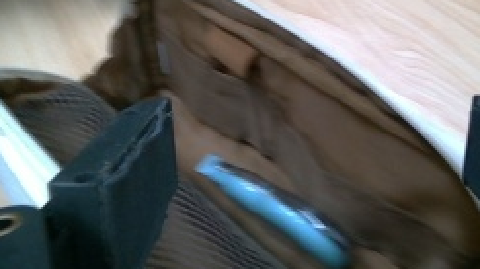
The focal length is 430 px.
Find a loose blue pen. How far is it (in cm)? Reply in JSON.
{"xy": [276, 209], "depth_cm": 22.2}
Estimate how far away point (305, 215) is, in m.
0.217
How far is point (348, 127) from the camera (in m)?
0.165
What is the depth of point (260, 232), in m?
0.225
